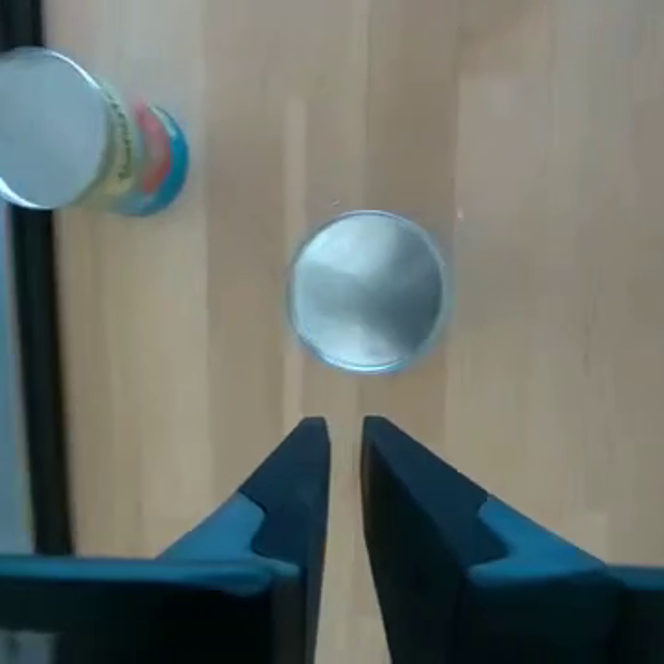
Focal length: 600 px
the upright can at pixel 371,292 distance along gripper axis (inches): 6
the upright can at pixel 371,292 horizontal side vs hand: right
